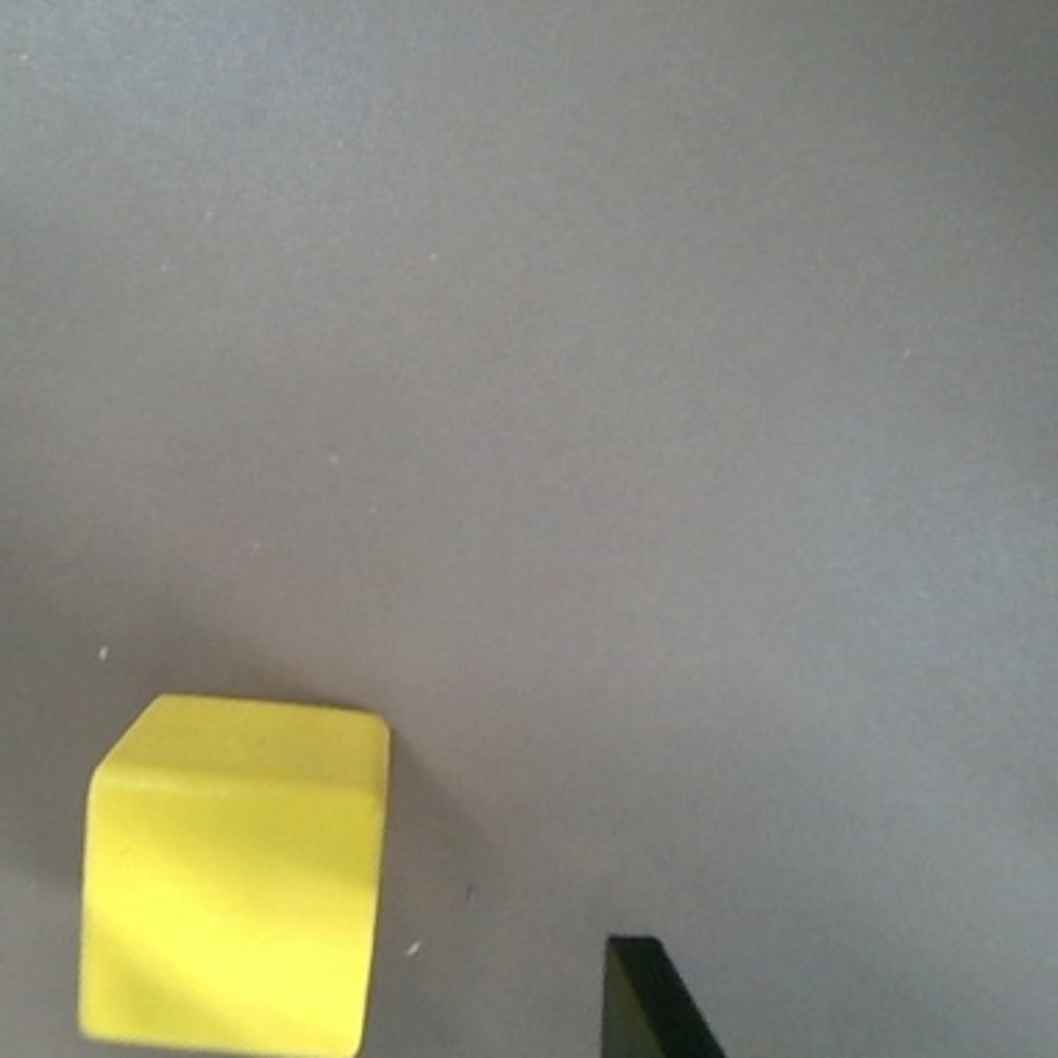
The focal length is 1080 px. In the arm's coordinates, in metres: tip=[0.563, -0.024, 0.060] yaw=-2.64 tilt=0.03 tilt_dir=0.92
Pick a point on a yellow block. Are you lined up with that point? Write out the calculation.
Yellow block: pixel (235, 831)
Where the gripper would land: (302, 935)
Offset right in the image ≈ -0.010 m
Offset up in the image ≈ 0.017 m
Image right, in the arm's axes = (cos(yaw), sin(yaw)) = (cos(-2.64), sin(-2.64)) = (-0.877, -0.481)
Image up, in the arm's axes = (-sin(yaw), cos(yaw)) = (0.481, -0.877)
Move = offset right × image right + offset up × image up = -0.010 × (-0.877, -0.481) + 0.017 × (0.481, -0.877) = (0.017, -0.010) m
Goal = tip + move = (0.563, -0.024) + (0.017, -0.010) = (0.580, -0.034) m
Distance to move = √(0.017² + (-0.010)²) = 0.01972 m
Lined up (within 0.02 m)? 0.01972 < 0.02, so yes
